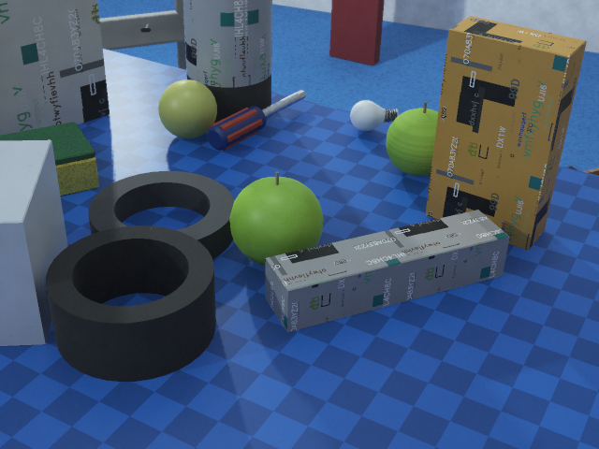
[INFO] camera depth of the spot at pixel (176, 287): 58.8 cm
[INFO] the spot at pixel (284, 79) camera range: 294.8 cm
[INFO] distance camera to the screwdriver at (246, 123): 79.8 cm
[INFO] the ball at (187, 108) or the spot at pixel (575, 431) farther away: The ball at (187, 108)
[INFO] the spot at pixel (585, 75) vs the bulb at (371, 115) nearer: The bulb at (371, 115)
